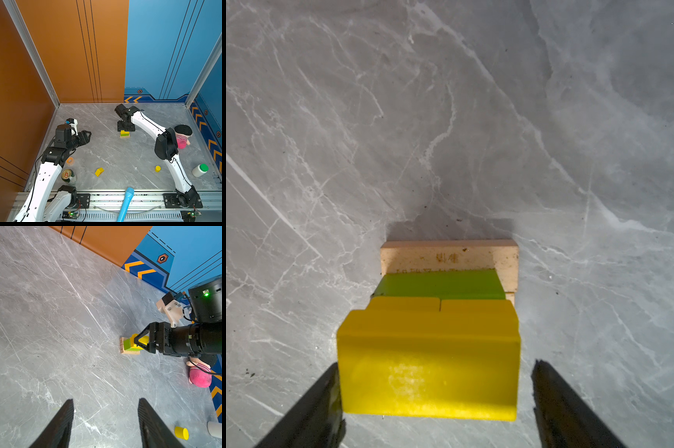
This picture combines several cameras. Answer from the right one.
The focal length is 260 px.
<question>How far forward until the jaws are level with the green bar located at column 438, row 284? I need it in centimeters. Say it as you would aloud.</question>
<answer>Four centimetres.</answer>
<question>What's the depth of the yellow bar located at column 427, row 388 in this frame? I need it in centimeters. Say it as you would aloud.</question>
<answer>Nine centimetres.</answer>
